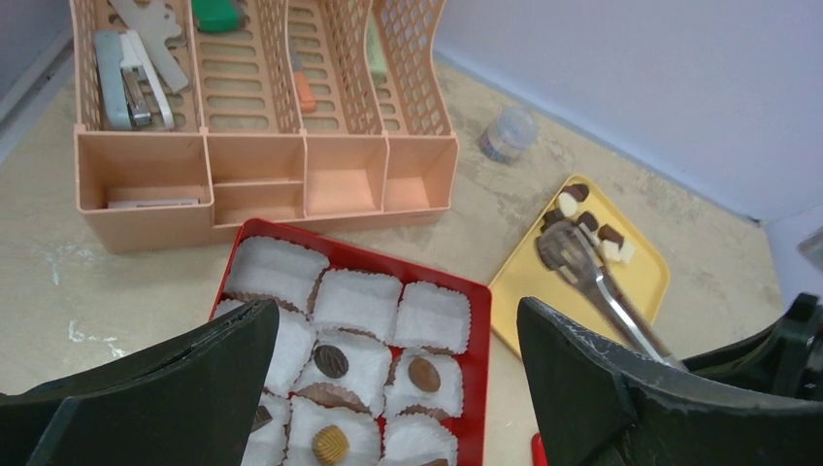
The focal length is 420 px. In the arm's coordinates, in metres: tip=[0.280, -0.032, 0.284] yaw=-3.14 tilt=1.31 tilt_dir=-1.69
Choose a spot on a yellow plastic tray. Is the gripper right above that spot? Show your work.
Yellow plastic tray: at (524, 279)
Spot straight below the gripper: (285, 383)
Error right in the picture ≈ 0.274 m
Error up in the picture ≈ 0.139 m
Picture right, in the arm's axes = (cos(yaw), sin(yaw)) = (cos(-3.14), sin(-3.14)) = (-1.000, -0.002)
Picture up, in the arm's axes = (-sin(yaw), cos(yaw)) = (0.002, -1.000)
Move = error right * picture right + error up * picture up = 0.274 * (-1.000, -0.002) + 0.139 * (0.002, -1.000) = (-0.274, -0.140) m
Target = tip + move = (0.280, -0.032) + (-0.274, -0.140) = (0.006, -0.172) m
Length of the move = sqrt((-0.274)^2 + (-0.140)^2) = 0.308 m
Lined up (within 0.02 m)? 0.308 >= 0.02, so no
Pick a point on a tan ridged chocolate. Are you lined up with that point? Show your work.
Tan ridged chocolate: at (330, 444)
Spot straight below the gripper: (285, 383)
Error right in the picture ≈ 0.042 m
Error up in the picture ≈ -0.047 m
Picture right, in the arm's axes = (cos(yaw), sin(yaw)) = (cos(-3.14), sin(-3.14)) = (-1.000, -0.002)
Picture up, in the arm's axes = (-sin(yaw), cos(yaw)) = (0.002, -1.000)
Move = error right * picture right + error up * picture up = 0.042 * (-1.000, -0.002) + (-0.047) * (0.002, -1.000) = (-0.042, 0.047) m
Target = tip + move = (0.280, -0.032) + (-0.042, 0.047) = (0.238, 0.015) m
Length of the move = sqrt((-0.042)^2 + 0.047^2) = 0.063 m
Lined up (within 0.02 m)? 0.063 >= 0.02, so no
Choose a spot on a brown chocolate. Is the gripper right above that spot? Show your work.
Brown chocolate: at (330, 358)
Spot straight below the gripper: (285, 383)
Error right in the picture ≈ 0.037 m
Error up in the picture ≈ 0.023 m
Picture right, in the arm's axes = (cos(yaw), sin(yaw)) = (cos(-3.14), sin(-3.14)) = (-1.000, -0.002)
Picture up, in the arm's axes = (-sin(yaw), cos(yaw)) = (0.002, -1.000)
Move = error right * picture right + error up * picture up = 0.037 * (-1.000, -0.002) + 0.023 * (0.002, -1.000) = (-0.037, -0.023) m
Target = tip + move = (0.280, -0.032) + (-0.037, -0.023) = (0.243, -0.055) m
Length of the move = sqrt((-0.037)^2 + (-0.023)^2) = 0.044 m
Lined up (within 0.02 m)? 0.044 >= 0.02, so no
